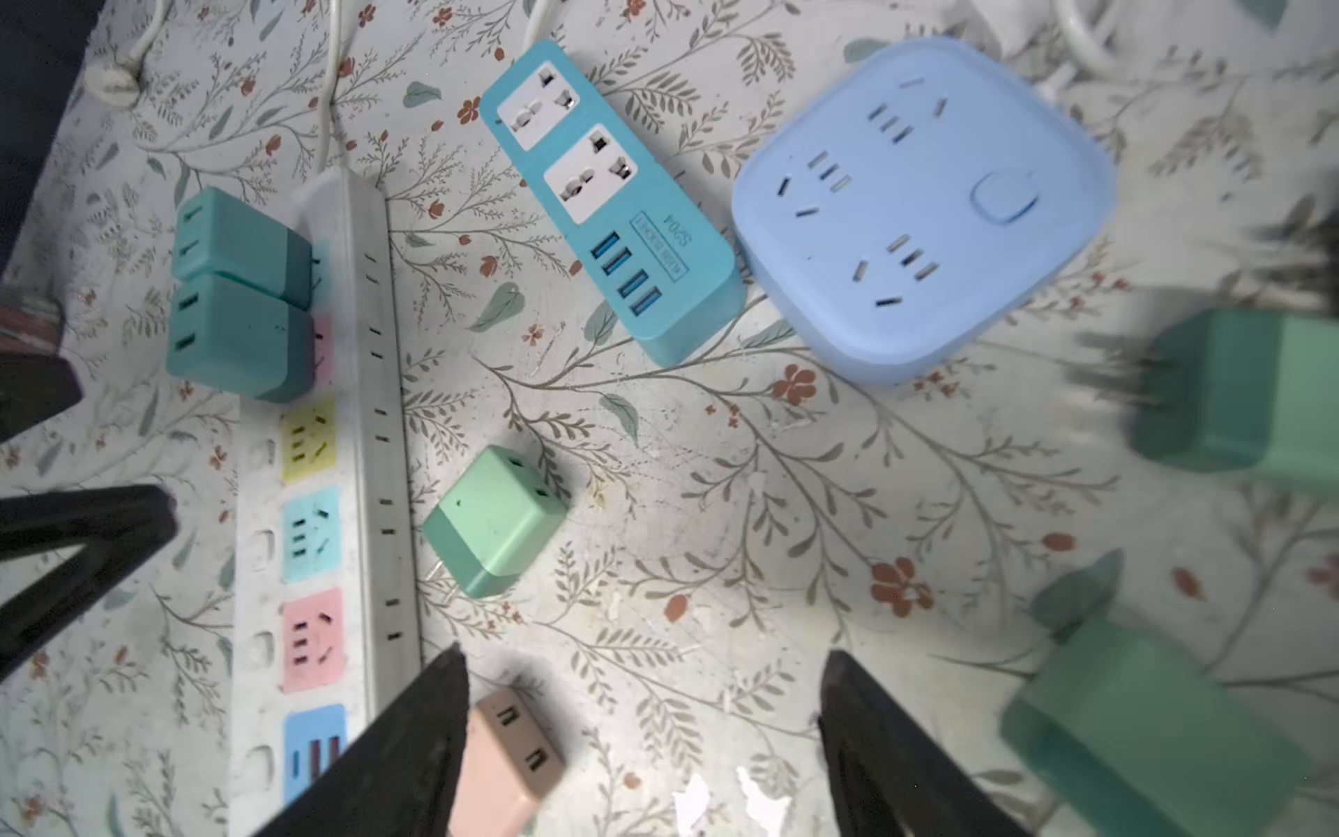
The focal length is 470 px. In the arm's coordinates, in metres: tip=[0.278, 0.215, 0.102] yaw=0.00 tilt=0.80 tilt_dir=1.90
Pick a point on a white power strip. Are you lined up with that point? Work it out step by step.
White power strip: at (337, 207)
Where the gripper would land if lowered straight down: (717, 616)
Gap right in the image: about -0.188 m
Gap up in the image: about 0.191 m
Image right, in the arm's axes = (cos(yaw), sin(yaw)) = (cos(0.00), sin(0.00)) = (1.000, 0.000)
Image up, in the arm's axes = (-sin(yaw), cos(yaw)) = (0.000, 1.000)
Move = gap right * image right + gap up * image up = -0.188 * (1.000, 0.000) + 0.191 * (0.000, 1.000) = (-0.188, 0.191) m
Goal = tip + move = (0.278, 0.215) + (-0.188, 0.191) = (0.090, 0.406) m
Distance to move = sqrt((-0.188)^2 + 0.191^2) = 0.268 m
Lined up (within 0.02 m)? 0.268 >= 0.02, so no
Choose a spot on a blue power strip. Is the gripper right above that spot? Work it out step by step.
Blue power strip: at (657, 259)
Where the gripper would land if lowered straight down: (717, 616)
Gap right in the image: about -0.011 m
Gap up in the image: about 0.125 m
Image right, in the arm's axes = (cos(yaw), sin(yaw)) = (cos(0.00), sin(0.00)) = (1.000, 0.000)
Image up, in the arm's axes = (-sin(yaw), cos(yaw)) = (0.000, 1.000)
Move = gap right * image right + gap up * image up = -0.011 * (1.000, 0.000) + 0.125 * (0.000, 1.000) = (-0.011, 0.125) m
Goal = tip + move = (0.278, 0.215) + (-0.011, 0.125) = (0.267, 0.340) m
Distance to move = sqrt((-0.011)^2 + 0.125^2) = 0.125 m
Lined up (within 0.02 m)? 0.125 >= 0.02, so no
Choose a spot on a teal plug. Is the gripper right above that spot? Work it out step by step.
Teal plug: at (234, 242)
Where the gripper would land if lowered straight down: (717, 616)
Gap right in the image: about -0.198 m
Gap up in the image: about 0.150 m
Image right, in the arm's axes = (cos(yaw), sin(yaw)) = (cos(0.00), sin(0.00)) = (1.000, 0.000)
Image up, in the arm's axes = (-sin(yaw), cos(yaw)) = (0.000, 1.000)
Move = gap right * image right + gap up * image up = -0.198 * (1.000, 0.000) + 0.150 * (0.000, 1.000) = (-0.198, 0.150) m
Goal = tip + move = (0.278, 0.215) + (-0.198, 0.150) = (0.080, 0.365) m
Distance to move = sqrt((-0.198)^2 + 0.150^2) = 0.248 m
Lined up (within 0.02 m)? 0.248 >= 0.02, so no
